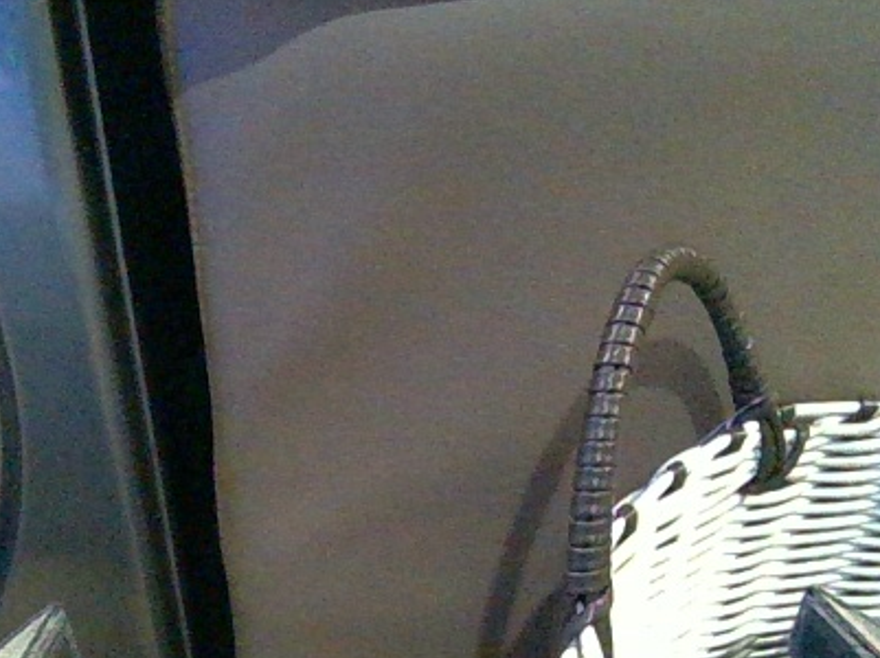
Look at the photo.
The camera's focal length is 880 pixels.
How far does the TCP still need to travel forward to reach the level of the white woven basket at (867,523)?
8.4 inches

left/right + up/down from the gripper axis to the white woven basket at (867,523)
right 8.2 inches, down 5.7 inches

